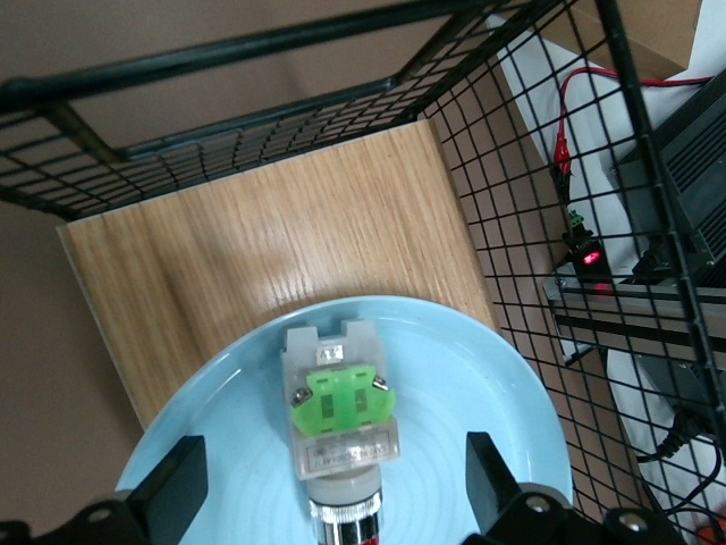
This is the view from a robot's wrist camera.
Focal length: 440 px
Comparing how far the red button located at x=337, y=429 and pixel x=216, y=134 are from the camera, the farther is the red button located at x=337, y=429.
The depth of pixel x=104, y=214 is 15.6 cm.
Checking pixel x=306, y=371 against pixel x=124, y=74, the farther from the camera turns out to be pixel x=306, y=371.
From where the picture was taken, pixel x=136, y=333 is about 16.0 cm away.
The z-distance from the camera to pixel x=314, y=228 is 17.9 cm.
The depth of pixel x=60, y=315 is 28.9 cm.
